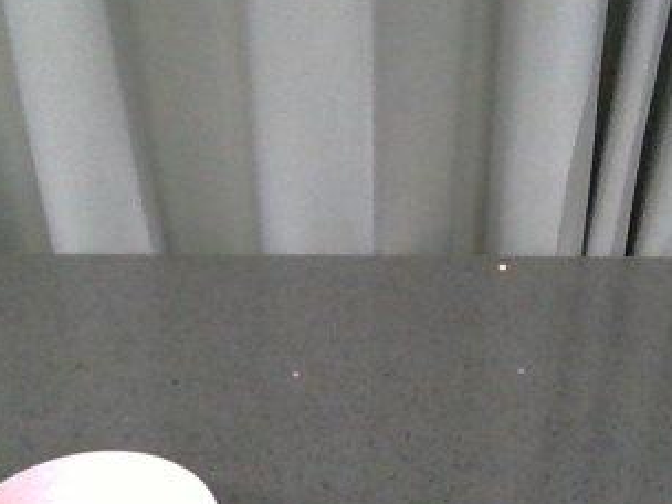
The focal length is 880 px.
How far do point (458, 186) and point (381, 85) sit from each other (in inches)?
4.10

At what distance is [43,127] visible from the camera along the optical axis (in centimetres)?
67.3

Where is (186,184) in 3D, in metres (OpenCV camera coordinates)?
(-0.119, -0.052, 0.719)

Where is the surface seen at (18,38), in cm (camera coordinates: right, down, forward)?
(-22.3, -14.8, 64.2)

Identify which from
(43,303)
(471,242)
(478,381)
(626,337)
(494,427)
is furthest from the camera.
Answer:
(471,242)

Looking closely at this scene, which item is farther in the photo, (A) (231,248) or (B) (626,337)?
(A) (231,248)

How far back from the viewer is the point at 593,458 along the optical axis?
47.5cm

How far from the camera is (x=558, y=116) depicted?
2.078 ft

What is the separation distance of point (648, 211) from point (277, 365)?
0.321 m

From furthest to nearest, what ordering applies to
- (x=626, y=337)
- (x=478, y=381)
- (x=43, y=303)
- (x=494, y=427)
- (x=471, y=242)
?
1. (x=471, y=242)
2. (x=43, y=303)
3. (x=626, y=337)
4. (x=478, y=381)
5. (x=494, y=427)

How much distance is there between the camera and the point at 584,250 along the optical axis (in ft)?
2.307

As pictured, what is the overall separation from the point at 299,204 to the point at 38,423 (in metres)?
0.275

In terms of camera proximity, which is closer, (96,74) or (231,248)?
(96,74)

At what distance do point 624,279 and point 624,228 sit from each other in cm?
4.6

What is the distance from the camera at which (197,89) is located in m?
0.680

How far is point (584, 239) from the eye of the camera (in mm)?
702

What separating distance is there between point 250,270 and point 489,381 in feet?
0.732

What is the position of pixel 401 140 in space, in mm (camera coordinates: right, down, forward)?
(48, -80, 664)

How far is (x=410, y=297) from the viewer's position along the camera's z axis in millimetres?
644

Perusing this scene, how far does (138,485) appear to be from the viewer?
1.348 feet

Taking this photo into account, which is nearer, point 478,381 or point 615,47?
point 478,381

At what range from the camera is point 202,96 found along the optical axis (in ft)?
2.236

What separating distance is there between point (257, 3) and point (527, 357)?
0.303 meters
